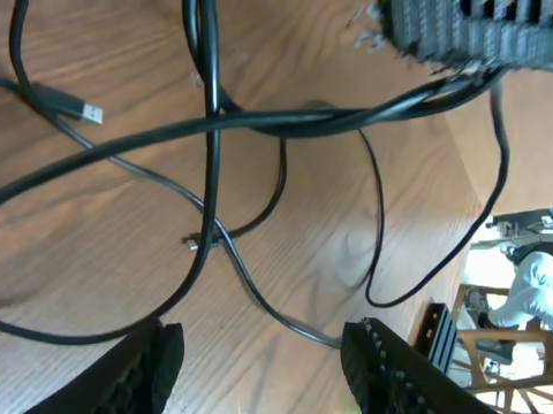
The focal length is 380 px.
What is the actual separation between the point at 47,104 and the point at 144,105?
0.069 m

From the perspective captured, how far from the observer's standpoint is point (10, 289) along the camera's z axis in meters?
0.200

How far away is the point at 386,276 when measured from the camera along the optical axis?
0.491m

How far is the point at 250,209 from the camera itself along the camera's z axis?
0.339 meters

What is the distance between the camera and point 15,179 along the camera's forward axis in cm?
20.9

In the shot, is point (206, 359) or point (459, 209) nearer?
point (206, 359)

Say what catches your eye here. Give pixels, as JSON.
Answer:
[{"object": "crossing cables", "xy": [210, 127]}]

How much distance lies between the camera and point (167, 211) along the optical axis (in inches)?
10.95

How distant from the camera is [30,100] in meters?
0.221

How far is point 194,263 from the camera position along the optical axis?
271mm

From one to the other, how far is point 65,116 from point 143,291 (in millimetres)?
126

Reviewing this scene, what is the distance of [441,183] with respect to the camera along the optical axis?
689mm

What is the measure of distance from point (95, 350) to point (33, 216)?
0.089 meters

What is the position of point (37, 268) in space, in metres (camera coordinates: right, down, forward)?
(-0.138, 0.036, 0.210)

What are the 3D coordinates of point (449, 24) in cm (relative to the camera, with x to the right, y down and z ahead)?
(4.0, -4.3, 8.8)

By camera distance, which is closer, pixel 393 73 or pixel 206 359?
pixel 206 359

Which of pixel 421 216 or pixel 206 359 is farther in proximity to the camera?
pixel 421 216

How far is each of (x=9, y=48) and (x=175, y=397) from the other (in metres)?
0.250
